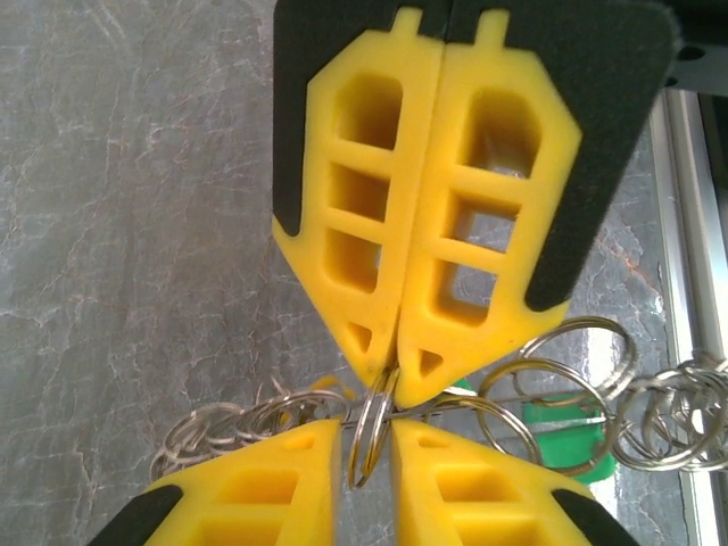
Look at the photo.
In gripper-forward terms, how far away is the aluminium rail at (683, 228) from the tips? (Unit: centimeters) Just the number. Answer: 17.2
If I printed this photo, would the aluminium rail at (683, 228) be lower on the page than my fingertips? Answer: no
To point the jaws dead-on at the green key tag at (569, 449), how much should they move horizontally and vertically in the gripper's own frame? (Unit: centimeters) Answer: 9.2 right, 8.5 down
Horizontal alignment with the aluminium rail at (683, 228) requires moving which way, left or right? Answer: right
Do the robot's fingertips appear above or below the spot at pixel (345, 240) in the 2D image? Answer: below
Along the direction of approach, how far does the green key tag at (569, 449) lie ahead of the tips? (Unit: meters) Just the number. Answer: 0.076
